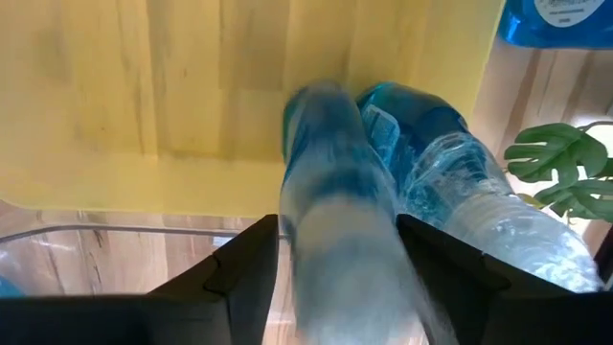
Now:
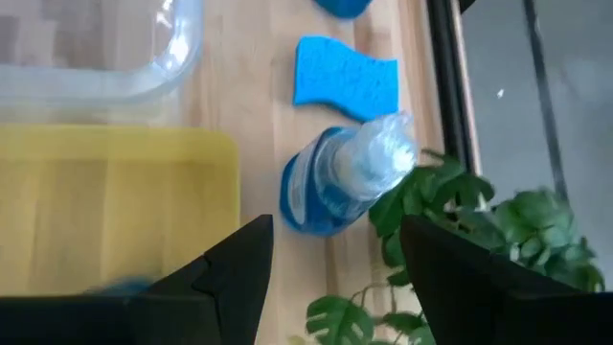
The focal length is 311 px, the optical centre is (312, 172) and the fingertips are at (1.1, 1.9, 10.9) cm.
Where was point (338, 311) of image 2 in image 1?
[561, 143]
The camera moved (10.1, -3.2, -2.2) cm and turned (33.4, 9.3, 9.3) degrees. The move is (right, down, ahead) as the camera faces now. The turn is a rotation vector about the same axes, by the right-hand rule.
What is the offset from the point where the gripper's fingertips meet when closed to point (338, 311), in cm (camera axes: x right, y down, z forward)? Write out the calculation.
Match in image 1: (561, 143)
Lens distortion: small
With the camera's turn undone = (561, 143) rotated by (-33.4, -9.3, -9.3) degrees = (510, 292)
Shift in x = 510 - 338 = 172 px
Pixels from centre = 510 - 312 = 198 px
Depth = (focal length * move right - pixels from centre * move ahead) / shift = (311 * 10.1 - 198 * (-2.2)) / 172 = (3141.1 - (-435.6)) / 172 = 3576.7 / 172 = 20.8 cm
Right of the camera = (x - centre x) * depth / focal length = (338 - 312) * 20.8 / 311 = 1.7 cm
Down from the camera = (y - centre y) * depth / focal length = (311 - 172) * 20.8 / 311 = 9.3 cm
From the fingertips = (right, down, depth) - fingertips = (1.7, 9.3, 20.8) - (1.1, 1.9, 10.9) = (0.6, 7.4, 9.9) cm
If I closed now, would that point be between the fingertips? no
